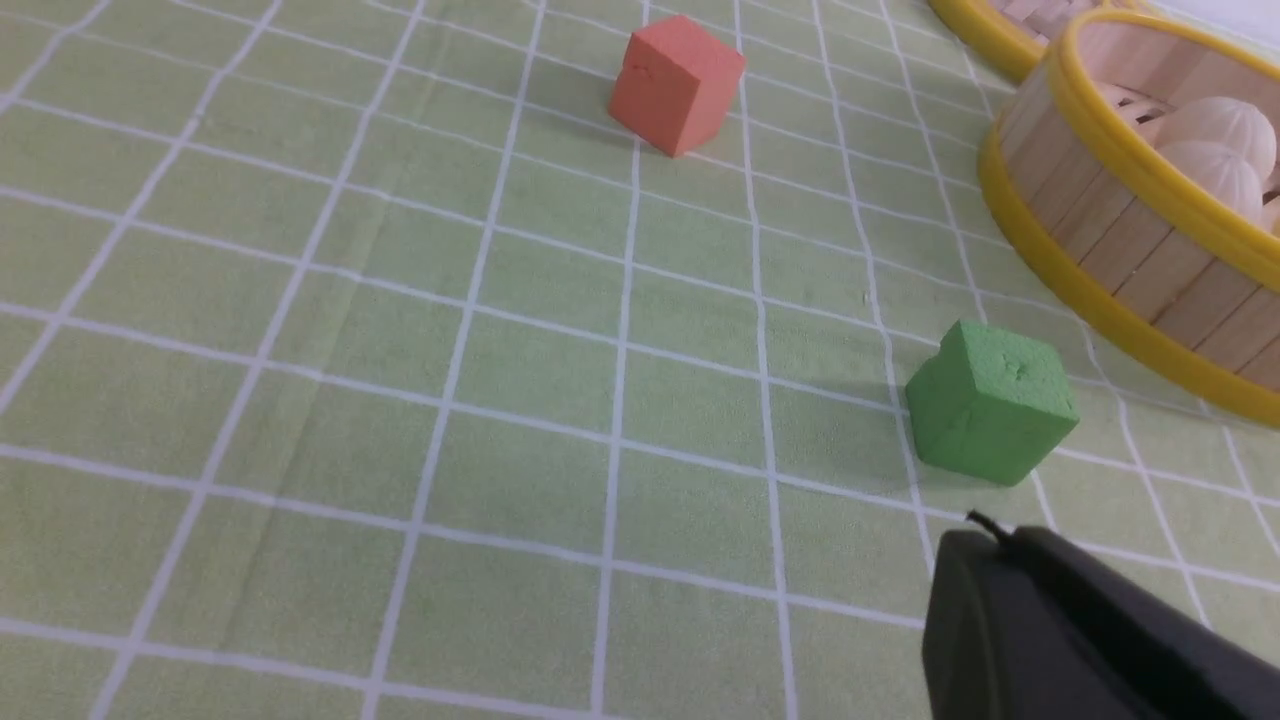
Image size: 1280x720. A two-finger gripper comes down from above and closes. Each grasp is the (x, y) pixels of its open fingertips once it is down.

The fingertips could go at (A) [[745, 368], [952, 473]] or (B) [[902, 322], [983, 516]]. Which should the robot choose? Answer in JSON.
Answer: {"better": "B", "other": "slips"}

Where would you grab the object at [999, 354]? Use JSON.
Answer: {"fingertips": [[891, 321], [1066, 531]]}

